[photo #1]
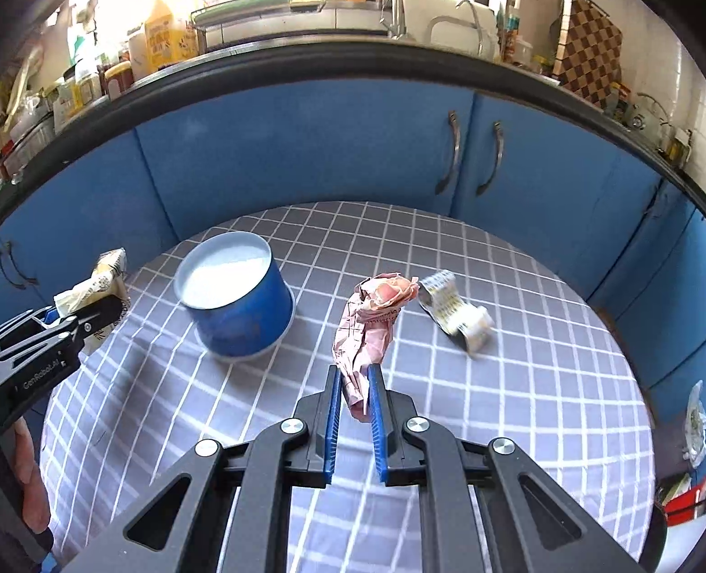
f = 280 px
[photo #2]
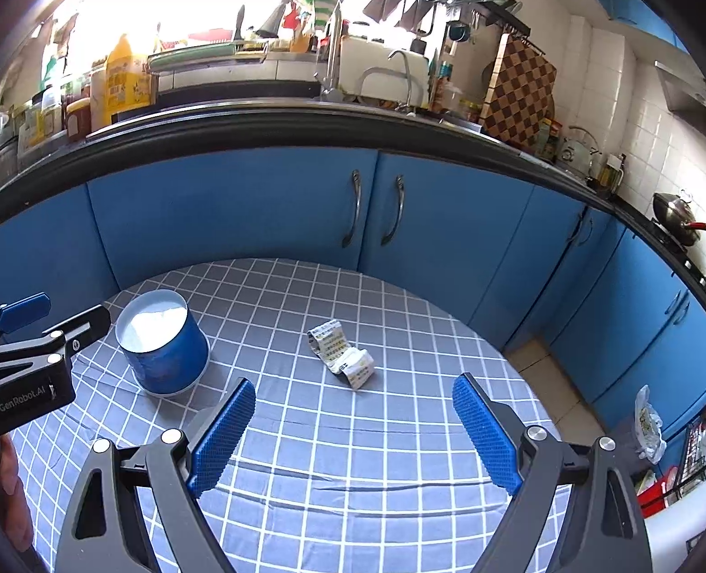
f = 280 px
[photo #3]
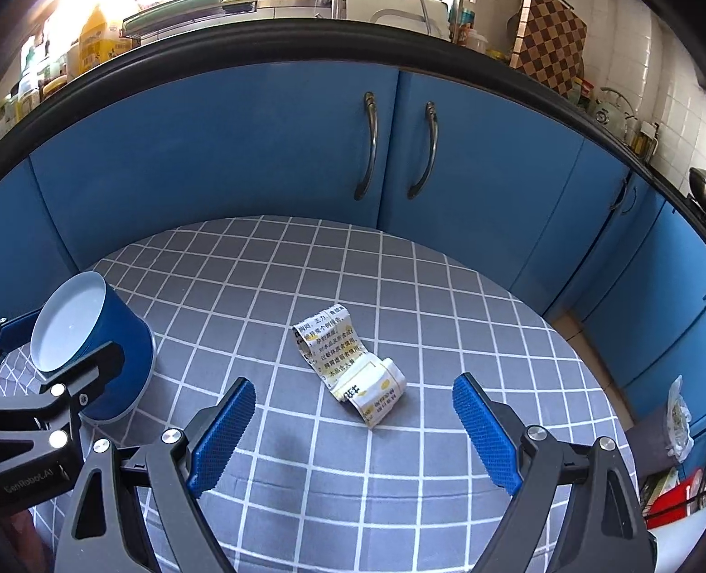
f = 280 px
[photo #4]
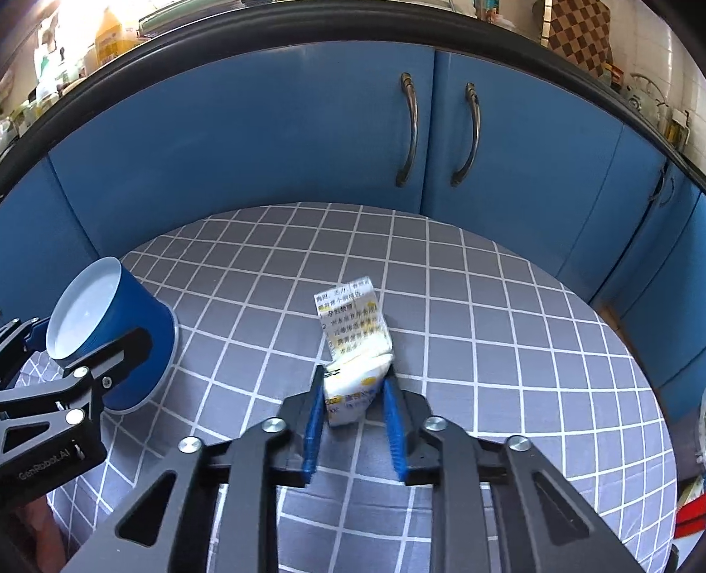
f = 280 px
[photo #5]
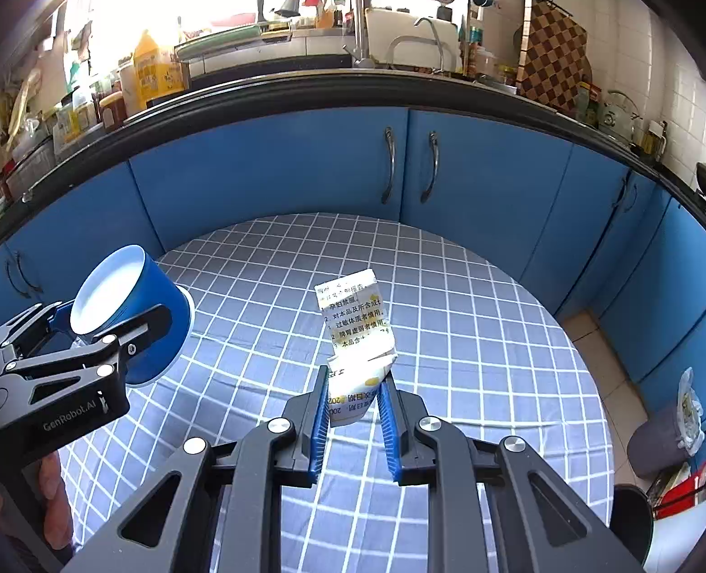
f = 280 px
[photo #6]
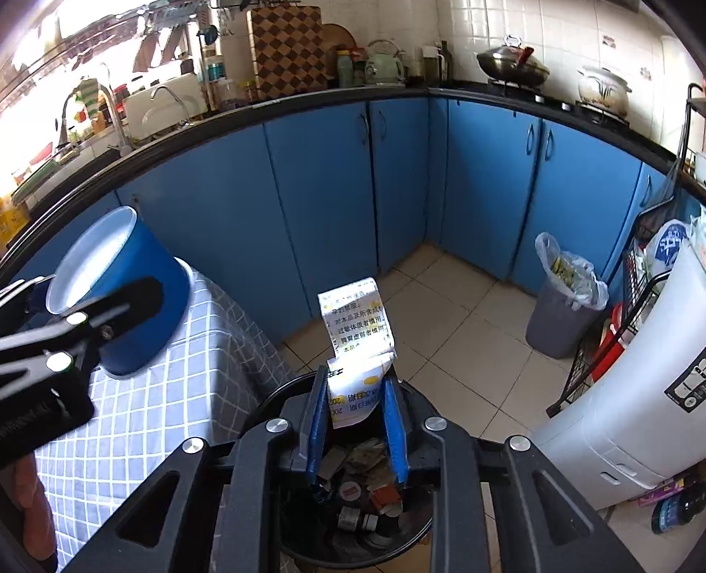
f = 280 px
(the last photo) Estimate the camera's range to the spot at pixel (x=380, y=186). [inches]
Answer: 38.0
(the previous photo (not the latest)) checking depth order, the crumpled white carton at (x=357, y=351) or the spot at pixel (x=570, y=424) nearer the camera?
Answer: crumpled white carton at (x=357, y=351)
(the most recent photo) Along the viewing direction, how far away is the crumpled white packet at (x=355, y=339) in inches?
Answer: 5.1
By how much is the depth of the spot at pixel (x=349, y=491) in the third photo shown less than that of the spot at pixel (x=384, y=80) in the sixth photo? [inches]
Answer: 36.4
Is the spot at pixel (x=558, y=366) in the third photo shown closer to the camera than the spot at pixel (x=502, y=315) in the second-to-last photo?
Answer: yes
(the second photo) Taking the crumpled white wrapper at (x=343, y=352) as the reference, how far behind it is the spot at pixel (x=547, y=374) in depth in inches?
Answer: 30.9
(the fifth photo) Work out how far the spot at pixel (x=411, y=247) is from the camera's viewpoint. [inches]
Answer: 12.4
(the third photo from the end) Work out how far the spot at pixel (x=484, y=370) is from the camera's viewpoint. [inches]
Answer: 5.1
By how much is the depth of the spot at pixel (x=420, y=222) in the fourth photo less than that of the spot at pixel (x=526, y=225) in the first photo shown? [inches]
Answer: 8.2
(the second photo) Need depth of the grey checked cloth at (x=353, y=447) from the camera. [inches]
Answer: 7.3
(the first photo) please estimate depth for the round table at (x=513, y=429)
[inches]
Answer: 5.8
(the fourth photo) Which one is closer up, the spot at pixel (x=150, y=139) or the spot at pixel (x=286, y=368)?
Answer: spot at pixel (x=286, y=368)
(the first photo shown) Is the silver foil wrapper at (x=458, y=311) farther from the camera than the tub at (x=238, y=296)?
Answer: yes
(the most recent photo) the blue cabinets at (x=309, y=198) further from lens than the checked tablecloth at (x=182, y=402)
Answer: yes
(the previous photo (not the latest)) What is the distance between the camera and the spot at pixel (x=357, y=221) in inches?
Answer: 13.9
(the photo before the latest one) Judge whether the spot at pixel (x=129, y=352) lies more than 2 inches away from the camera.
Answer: yes
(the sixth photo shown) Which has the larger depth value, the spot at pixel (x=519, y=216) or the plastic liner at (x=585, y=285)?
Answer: spot at pixel (x=519, y=216)
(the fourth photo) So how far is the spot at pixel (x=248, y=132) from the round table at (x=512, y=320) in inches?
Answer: 9.4
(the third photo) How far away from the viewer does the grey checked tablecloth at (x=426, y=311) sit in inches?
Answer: 7.2
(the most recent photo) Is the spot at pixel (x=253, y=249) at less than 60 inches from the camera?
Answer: yes
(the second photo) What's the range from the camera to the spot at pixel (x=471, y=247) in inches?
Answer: 20.5
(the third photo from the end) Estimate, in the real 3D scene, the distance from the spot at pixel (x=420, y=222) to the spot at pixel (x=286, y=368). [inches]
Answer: 5.9
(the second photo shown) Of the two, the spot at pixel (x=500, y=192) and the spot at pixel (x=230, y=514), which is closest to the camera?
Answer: spot at pixel (x=230, y=514)
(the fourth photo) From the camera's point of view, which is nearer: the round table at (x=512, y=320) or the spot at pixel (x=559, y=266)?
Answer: round table at (x=512, y=320)
